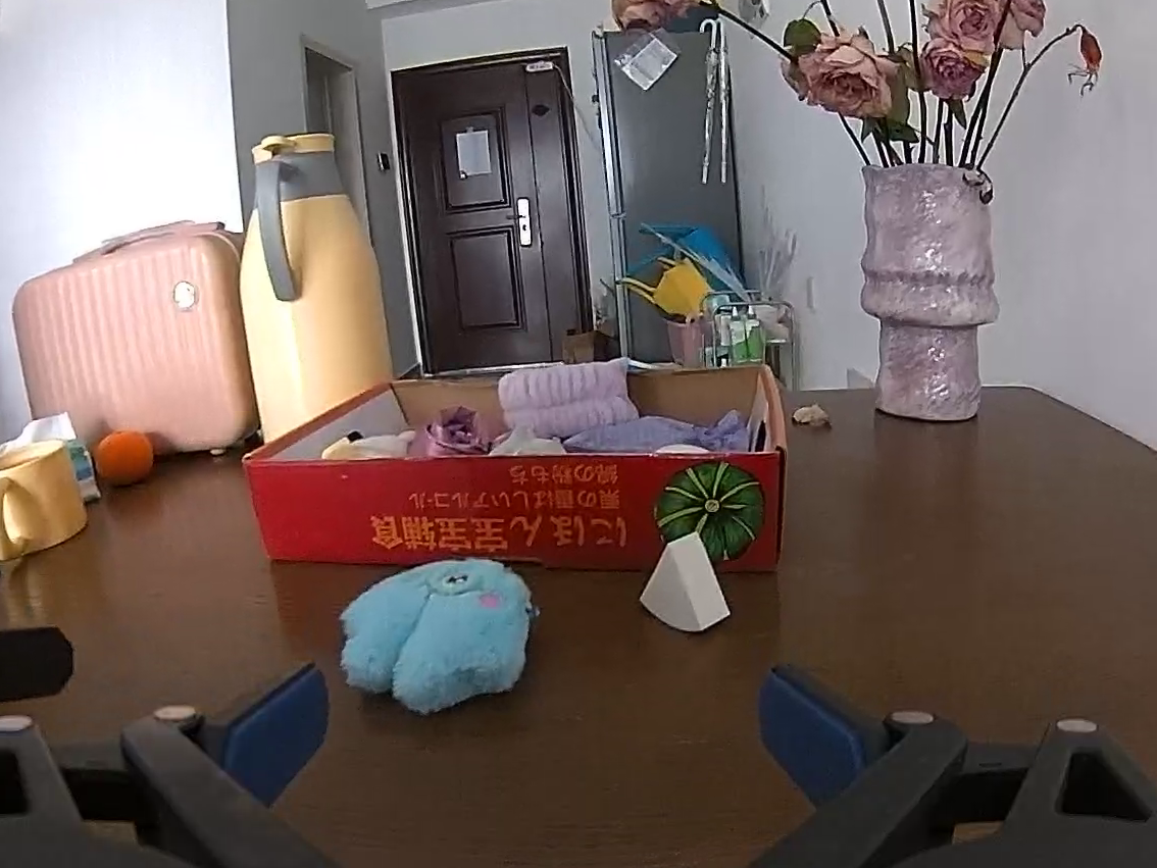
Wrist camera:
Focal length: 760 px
If the items were numbered upward starting from the bottom of the picture, which of the light blue plush or the vase gets the smaller number?
a) the light blue plush b) the vase
a
If depth keying removed only the more distant of the vase and the light blue plush, would the light blue plush disappear from the picture?
a) yes b) no
b
A hand reaching in from which edge of the photo is more likely to knock the vase, left or right?
a) left b) right
b
To pass between the light blue plush and the vase without going around either, which side of the light blue plush should the fingers skim past, right or left?
a) left b) right
b
